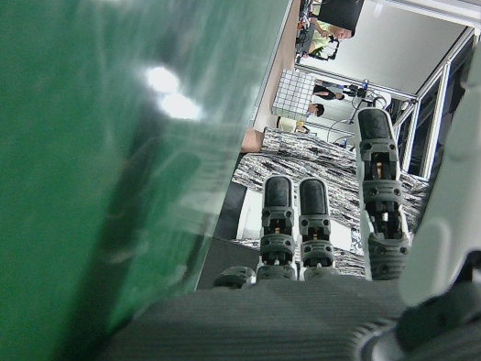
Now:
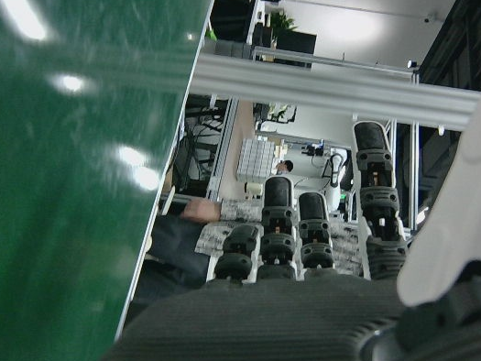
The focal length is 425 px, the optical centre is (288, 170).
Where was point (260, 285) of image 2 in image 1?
on the gripper
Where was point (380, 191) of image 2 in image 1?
moved
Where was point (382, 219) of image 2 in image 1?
moved
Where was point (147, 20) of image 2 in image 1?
out of view
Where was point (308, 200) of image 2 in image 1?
moved
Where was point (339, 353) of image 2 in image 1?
on the gripper
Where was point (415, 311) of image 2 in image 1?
on the gripper
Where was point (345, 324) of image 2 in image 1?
on the gripper
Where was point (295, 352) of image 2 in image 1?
on the gripper
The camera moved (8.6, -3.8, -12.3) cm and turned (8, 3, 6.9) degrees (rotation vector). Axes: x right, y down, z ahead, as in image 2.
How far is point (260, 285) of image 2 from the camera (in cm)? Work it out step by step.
Match in image 1: it moves with the camera, so can't triangulate
Depth ≈ 9.9 cm
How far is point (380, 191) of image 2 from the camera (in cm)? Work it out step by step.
Match in image 1: it moved, so can't triangulate
Depth ≈ 19.0 cm
